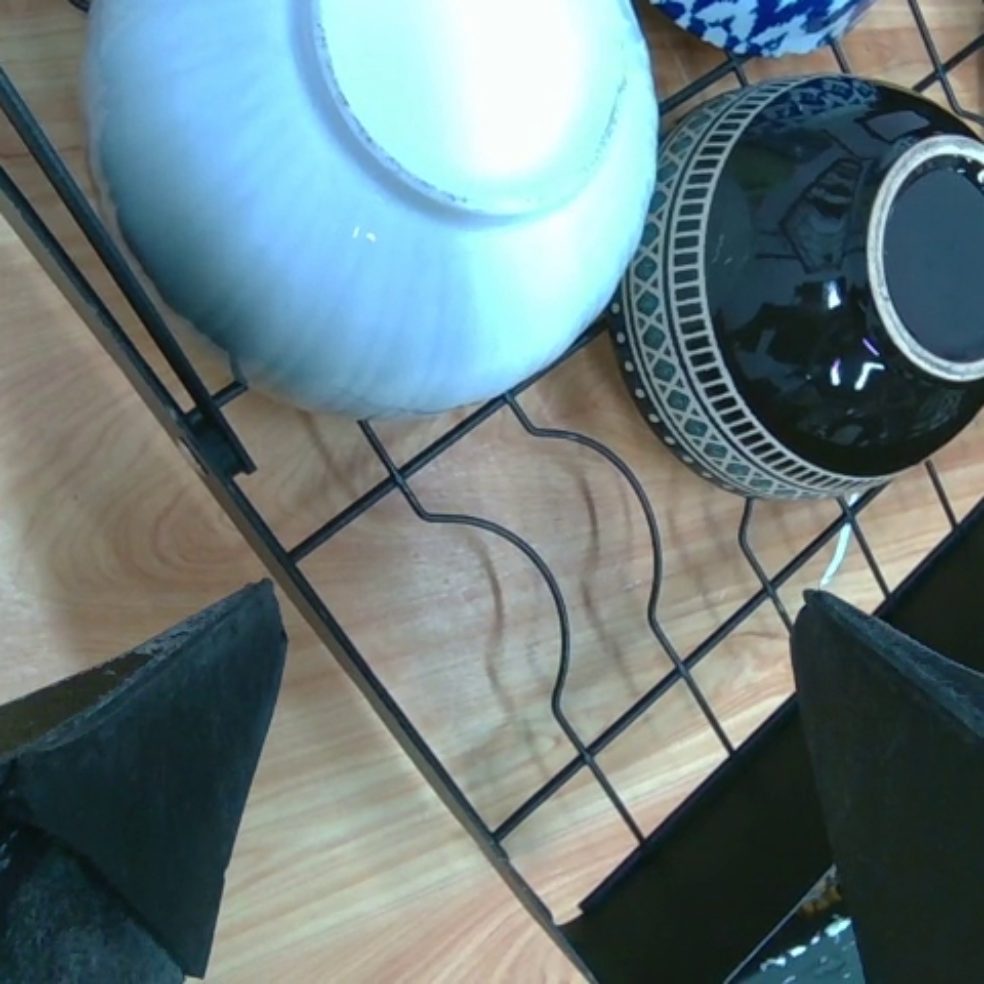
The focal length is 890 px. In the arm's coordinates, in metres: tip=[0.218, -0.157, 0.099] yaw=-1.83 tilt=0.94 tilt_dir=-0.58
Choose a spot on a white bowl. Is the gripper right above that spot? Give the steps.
White bowl: pixel (374, 158)
Going straight down, the gripper lands at: (396, 559)
Gap right in the picture: about -0.029 m
Gap up in the picture: about 0.070 m
Picture right, in the arm's axes = (cos(yaw), sin(yaw)) = (cos(-1.83), sin(-1.83)) = (-0.256, -0.967)
Picture up, in the arm's axes = (-sin(yaw), cos(yaw)) = (0.967, -0.256)
Move = gap right * picture right + gap up * picture up = -0.029 * (-0.256, -0.967) + 0.070 * (0.967, -0.256) = (0.075, 0.010) m
Goal = tip + move = (0.218, -0.157) + (0.075, 0.010) = (0.293, -0.147) m
Distance to move = sqrt(0.075^2 + 0.010^2) = 0.076 m
Lined up (within 0.02 m)? 0.076 >= 0.02, so no
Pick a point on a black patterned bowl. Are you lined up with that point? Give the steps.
Black patterned bowl: pixel (833, 277)
Going straight down, the gripper lands at: (396, 559)
Gap right in the picture: about 0.072 m
Gap up in the picture: about 0.065 m
Picture right, in the arm's axes = (cos(yaw), sin(yaw)) = (cos(-1.83), sin(-1.83)) = (-0.256, -0.967)
Picture up, in the arm's axes = (-sin(yaw), cos(yaw)) = (0.967, -0.256)
Move = gap right * picture right + gap up * picture up = 0.072 * (-0.256, -0.967) + 0.065 * (0.967, -0.256) = (0.044, -0.086) m
Goal = tip + move = (0.218, -0.157) + (0.044, -0.086) = (0.262, -0.243) m
Distance to move = sqrt(0.044^2 + (-0.086)^2) = 0.097 m
Lined up (within 0.02 m)? 0.097 >= 0.02, so no
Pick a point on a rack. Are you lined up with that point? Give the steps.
Rack: pixel (978, 542)
Going straight down, the gripper lands at: (396, 559)
Gap right in the picture: about 0.178 m
Gap up in the picture: about 0.004 m
Picture right, in the arm's axes = (cos(yaw), sin(yaw)) = (cos(-1.83), sin(-1.83)) = (-0.256, -0.967)
Picture up, in the arm's axes = (-sin(yaw), cos(yaw)) = (0.967, -0.256)
Move = gap right * picture right + gap up * picture up = 0.178 * (-0.256, -0.967) + 0.004 * (0.967, -0.256) = (-0.042, -0.173) m
Goal = tip + move = (0.218, -0.157) + (-0.042, -0.173) = (0.176, -0.330) m
Distance to move = sqrt((-0.042)^2 + (-0.173)^2) = 0.178 m
Lined up (within 0.02 m)? 0.178 >= 0.02, so no
